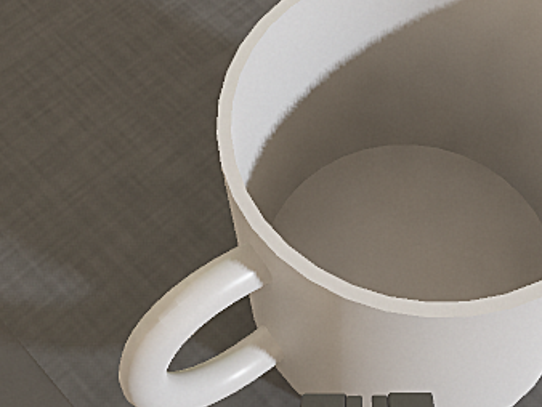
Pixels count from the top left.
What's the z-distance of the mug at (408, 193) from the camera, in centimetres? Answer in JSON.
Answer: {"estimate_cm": 28.2}
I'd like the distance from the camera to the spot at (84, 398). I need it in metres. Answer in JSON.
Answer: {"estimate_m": 0.264}
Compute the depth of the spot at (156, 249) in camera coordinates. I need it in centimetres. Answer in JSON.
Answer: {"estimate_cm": 28.3}
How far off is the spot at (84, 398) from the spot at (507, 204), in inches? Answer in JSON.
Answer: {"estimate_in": 5.2}
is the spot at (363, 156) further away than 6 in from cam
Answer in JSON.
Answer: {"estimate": true}
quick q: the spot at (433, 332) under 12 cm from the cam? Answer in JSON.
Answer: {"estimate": false}
